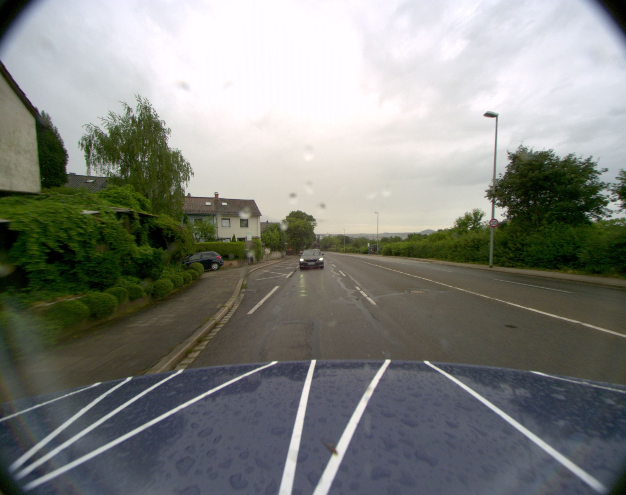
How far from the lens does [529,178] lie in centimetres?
1286

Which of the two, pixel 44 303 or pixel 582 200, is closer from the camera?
pixel 44 303

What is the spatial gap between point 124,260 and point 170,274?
340cm

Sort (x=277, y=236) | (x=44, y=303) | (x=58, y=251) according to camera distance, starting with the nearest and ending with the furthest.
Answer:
1. (x=44, y=303)
2. (x=58, y=251)
3. (x=277, y=236)

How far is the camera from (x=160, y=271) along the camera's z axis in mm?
6630

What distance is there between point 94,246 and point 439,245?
2925 centimetres

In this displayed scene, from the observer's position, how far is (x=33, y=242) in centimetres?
371

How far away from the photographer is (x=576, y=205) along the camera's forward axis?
1254cm

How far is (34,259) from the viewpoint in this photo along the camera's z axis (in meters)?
3.73

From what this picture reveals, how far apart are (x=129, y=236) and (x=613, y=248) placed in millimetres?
18850

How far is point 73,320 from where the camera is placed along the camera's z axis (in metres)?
3.70

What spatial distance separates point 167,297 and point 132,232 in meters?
2.94

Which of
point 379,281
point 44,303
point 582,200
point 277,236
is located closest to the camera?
point 44,303

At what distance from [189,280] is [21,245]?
4.77 metres

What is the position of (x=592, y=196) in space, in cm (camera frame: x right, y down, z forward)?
(1546, -296, 1222)

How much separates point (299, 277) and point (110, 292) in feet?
28.5

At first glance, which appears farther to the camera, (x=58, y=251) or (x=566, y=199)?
(x=566, y=199)

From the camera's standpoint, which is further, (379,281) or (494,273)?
(494,273)

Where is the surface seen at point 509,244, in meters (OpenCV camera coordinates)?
(13.47, -0.37, 15.17)

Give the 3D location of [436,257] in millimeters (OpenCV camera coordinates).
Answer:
(15592, 908, 28135)

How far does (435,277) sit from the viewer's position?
11388 millimetres

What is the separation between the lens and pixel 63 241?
4.12 meters

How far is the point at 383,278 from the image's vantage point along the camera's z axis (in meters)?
11.6
